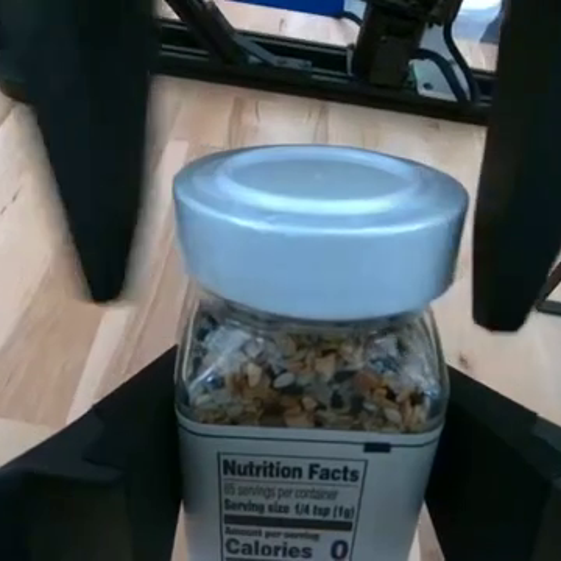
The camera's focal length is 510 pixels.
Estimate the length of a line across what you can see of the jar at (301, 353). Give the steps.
Real size ≈ 4.2 cm
Edge pixels: (178, 353), (441, 353)
Size in pixels = 441 - 178 = 263 px
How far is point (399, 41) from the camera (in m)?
0.437
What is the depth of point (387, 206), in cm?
6.8
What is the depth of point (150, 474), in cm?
6.9
